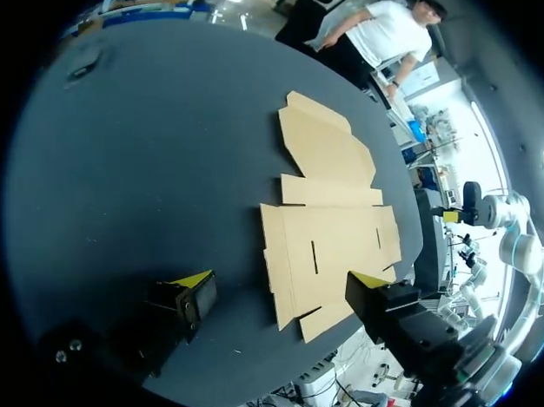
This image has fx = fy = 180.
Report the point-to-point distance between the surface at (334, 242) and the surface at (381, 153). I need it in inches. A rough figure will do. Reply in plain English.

Roughly 15 inches in a straight line.

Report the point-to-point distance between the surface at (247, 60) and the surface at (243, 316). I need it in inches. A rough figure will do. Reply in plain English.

Roughly 16 inches in a straight line.

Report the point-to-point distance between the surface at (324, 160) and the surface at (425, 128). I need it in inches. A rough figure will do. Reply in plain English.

Roughly 181 inches in a straight line.

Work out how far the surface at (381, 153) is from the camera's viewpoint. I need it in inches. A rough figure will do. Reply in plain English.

The camera is 18 inches from the surface at (381, 153).

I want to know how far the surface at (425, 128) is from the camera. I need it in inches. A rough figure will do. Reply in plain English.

Somewhere near 111 inches.

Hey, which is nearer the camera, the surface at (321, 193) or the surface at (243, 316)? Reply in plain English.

I'd say the surface at (243, 316).

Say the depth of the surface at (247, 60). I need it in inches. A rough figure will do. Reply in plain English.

It's roughly 11 inches from the lens.

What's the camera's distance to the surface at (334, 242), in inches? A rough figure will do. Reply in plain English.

Close to 10 inches.

